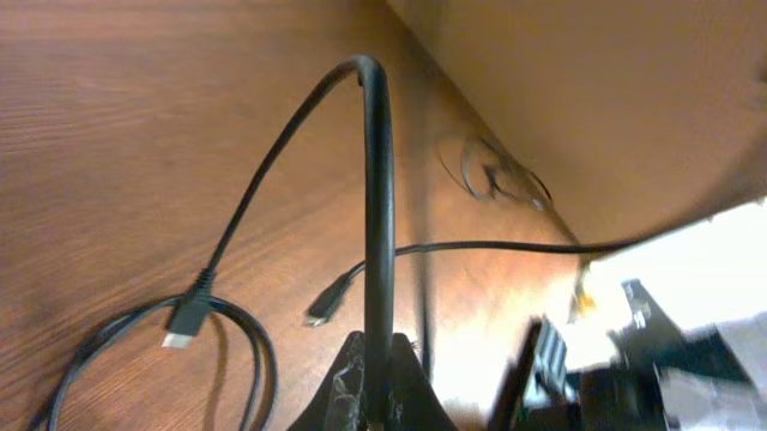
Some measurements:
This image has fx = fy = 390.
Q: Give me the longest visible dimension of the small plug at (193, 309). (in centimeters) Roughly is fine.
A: Around 7 centimeters.
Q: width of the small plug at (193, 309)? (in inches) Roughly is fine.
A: Around 1 inch.
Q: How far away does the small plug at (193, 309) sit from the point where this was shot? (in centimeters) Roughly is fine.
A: Around 31 centimeters.
